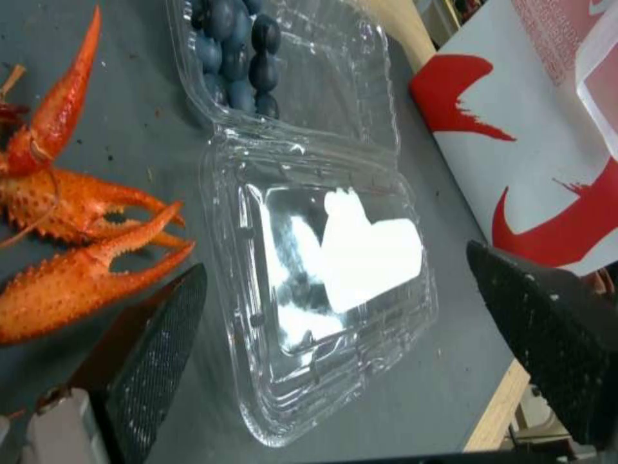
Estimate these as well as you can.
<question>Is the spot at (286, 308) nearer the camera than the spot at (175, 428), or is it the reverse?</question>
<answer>spot at (175, 428)</answer>
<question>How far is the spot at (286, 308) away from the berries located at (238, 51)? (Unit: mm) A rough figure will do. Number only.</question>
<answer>111</answer>
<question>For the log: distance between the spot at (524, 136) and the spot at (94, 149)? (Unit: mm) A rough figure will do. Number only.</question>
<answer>443</answer>
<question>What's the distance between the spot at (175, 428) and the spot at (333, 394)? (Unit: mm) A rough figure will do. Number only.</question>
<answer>85</answer>
